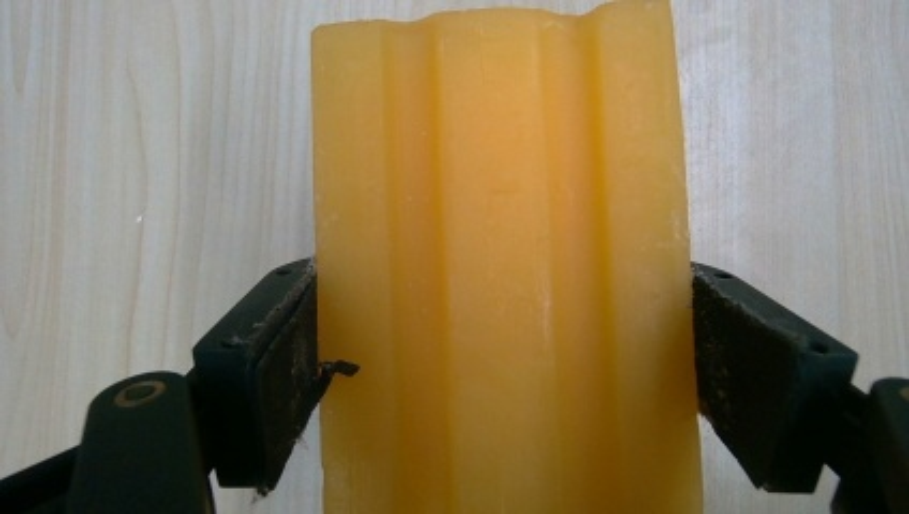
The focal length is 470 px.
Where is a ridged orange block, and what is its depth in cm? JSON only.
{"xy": [504, 258], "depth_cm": 7.5}
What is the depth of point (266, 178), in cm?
18.2
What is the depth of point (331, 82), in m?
0.094
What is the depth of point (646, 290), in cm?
7.5
